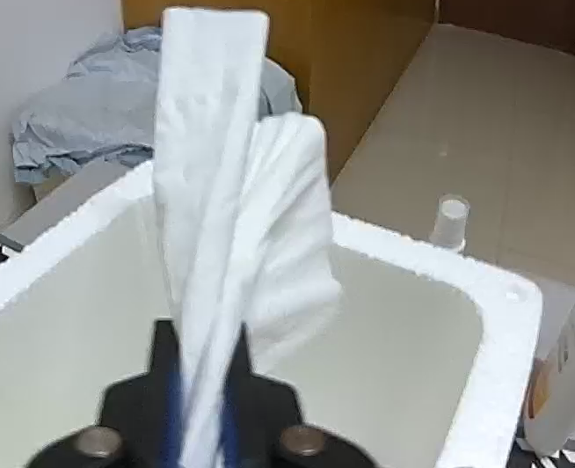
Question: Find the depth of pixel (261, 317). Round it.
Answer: Its depth is about 13 centimeters.

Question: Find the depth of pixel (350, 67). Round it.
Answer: Its depth is about 170 centimeters.

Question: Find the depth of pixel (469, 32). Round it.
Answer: Its depth is about 336 centimeters.

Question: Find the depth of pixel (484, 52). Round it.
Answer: Its depth is about 308 centimeters.

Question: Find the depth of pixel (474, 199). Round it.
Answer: Its depth is about 185 centimeters.

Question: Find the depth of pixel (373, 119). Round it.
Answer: Its depth is about 223 centimeters.

